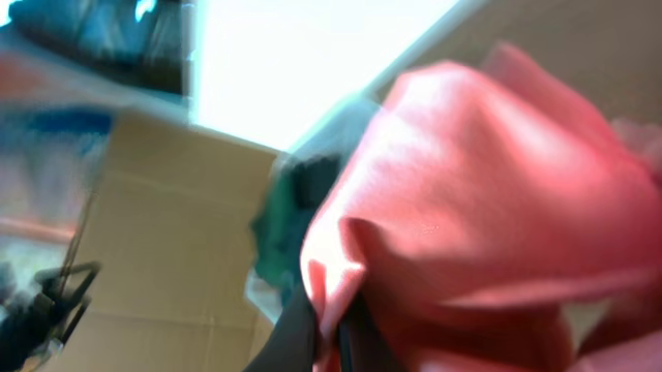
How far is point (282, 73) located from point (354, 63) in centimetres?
16.8

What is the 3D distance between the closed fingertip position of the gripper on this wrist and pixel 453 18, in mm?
502

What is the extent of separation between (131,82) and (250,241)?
23.45 inches

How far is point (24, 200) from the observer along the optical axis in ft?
2.990

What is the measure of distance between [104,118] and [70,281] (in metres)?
0.695

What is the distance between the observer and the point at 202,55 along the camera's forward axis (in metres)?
0.712

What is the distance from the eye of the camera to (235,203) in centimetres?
109.6

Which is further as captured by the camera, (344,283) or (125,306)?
(125,306)

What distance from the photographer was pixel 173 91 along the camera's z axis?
0.972 meters

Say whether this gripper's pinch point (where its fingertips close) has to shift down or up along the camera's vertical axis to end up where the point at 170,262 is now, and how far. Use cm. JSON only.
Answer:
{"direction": "down", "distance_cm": 20.1}

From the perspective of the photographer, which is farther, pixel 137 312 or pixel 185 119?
pixel 185 119

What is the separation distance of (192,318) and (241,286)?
0.540 feet

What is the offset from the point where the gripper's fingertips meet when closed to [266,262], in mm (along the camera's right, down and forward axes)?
(-95, 86, 425)

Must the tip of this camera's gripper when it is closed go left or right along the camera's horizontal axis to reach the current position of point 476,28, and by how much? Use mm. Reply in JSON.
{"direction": "right", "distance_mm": 188}

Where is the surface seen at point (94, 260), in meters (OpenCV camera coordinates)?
(-0.660, 0.216, 0.941)

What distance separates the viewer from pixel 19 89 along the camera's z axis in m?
0.926

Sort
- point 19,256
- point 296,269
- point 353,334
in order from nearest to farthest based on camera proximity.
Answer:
point 353,334 → point 296,269 → point 19,256

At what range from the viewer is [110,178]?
98.8cm

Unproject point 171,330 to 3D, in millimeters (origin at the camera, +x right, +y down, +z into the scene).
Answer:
(-460, 427, 977)

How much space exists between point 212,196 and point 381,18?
78.1 centimetres

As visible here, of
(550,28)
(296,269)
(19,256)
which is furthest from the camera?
(19,256)

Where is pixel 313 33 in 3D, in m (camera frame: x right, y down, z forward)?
(-0.024, -0.259, 0.573)

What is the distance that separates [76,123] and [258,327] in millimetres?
820

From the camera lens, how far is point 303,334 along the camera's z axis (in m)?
0.064

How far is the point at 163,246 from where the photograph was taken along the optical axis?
3.301ft

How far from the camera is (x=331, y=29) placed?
0.557 meters

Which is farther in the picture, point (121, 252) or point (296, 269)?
point (121, 252)
